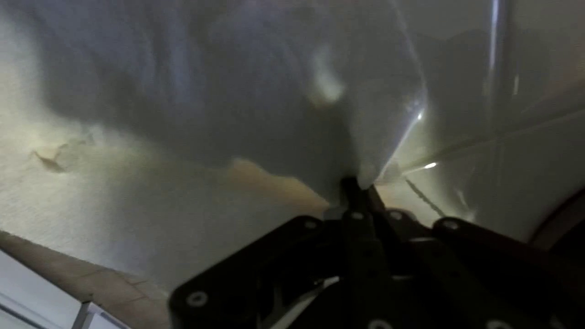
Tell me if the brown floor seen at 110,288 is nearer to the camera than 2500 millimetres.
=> Yes.
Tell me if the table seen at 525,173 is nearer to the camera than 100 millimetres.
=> No.
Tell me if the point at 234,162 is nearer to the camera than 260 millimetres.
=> Yes.
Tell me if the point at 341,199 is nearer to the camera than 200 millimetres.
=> Yes.
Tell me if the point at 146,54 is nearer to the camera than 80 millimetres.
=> No.
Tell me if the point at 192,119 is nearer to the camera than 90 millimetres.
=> No.
